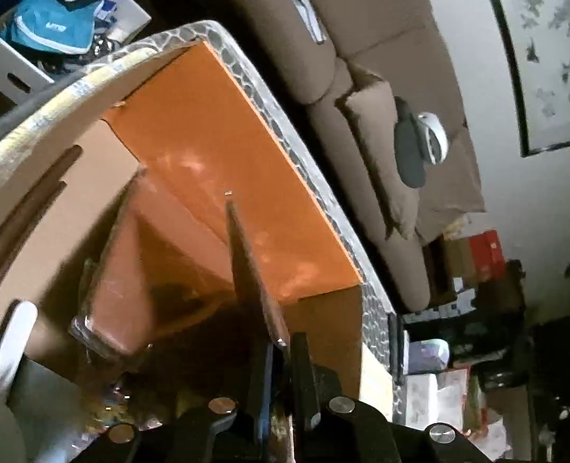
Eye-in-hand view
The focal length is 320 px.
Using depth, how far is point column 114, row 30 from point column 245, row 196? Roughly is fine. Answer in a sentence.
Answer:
The Euclidean distance from point column 114, row 30 to point column 245, row 196 measures 69 cm.
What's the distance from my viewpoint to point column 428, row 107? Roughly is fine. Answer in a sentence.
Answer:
The estimated depth of point column 428, row 107 from the camera is 143 cm.
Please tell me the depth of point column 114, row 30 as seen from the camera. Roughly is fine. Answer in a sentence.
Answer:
Point column 114, row 30 sits 58 cm from the camera.
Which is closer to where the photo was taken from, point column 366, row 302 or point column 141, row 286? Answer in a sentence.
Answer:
For point column 366, row 302 versus point column 141, row 286, closer to the camera is point column 141, row 286.
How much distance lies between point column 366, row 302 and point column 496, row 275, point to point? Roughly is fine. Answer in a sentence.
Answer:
Point column 366, row 302 and point column 496, row 275 sit about 216 cm from each other.
